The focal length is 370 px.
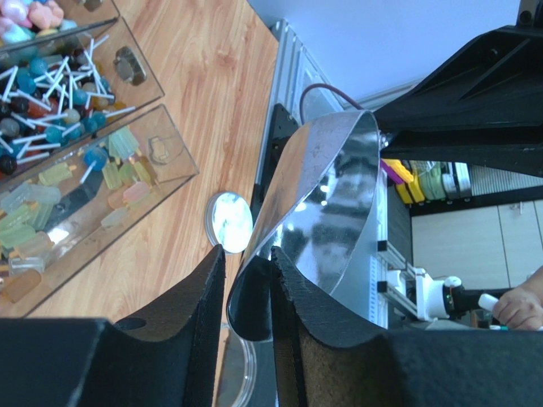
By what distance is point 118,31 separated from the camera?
339 millimetres

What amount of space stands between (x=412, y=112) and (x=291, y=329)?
0.138 m

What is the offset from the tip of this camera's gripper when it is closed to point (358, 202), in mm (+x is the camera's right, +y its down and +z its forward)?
(54, -21, 39)

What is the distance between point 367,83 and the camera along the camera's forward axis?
897 millimetres

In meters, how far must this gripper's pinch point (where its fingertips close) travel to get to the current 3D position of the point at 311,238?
0.044

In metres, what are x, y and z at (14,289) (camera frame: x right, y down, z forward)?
(-0.197, 0.066, 0.266)

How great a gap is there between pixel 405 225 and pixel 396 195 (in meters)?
0.375

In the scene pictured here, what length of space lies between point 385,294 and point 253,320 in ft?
2.815

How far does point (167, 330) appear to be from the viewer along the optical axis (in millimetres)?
65

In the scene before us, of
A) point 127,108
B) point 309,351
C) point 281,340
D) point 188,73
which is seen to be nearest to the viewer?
point 309,351

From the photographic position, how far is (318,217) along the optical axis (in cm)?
18.3

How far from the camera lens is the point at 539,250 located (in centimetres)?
359.2

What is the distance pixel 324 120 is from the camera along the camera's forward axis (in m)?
0.170

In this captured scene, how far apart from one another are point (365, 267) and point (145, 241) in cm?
62.1

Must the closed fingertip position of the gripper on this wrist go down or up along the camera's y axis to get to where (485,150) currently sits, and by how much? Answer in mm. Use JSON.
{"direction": "up", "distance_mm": 46}

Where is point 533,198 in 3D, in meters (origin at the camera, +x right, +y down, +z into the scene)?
(2.574, -0.052, 3.758)

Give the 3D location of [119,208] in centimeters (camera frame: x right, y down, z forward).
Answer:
(-15.6, 0.5, 36.6)

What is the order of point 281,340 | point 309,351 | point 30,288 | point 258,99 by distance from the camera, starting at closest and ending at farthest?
point 309,351
point 281,340
point 30,288
point 258,99

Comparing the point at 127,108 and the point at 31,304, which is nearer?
the point at 31,304

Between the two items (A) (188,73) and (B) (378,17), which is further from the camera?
(B) (378,17)

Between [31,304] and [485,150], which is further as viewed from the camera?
[31,304]

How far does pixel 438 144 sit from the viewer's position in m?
0.187

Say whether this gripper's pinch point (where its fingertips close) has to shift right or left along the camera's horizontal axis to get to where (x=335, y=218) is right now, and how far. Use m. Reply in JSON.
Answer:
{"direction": "right", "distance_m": 0.042}

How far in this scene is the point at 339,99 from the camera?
3.000 ft

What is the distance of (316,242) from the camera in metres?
0.183

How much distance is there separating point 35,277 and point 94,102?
0.570 feet
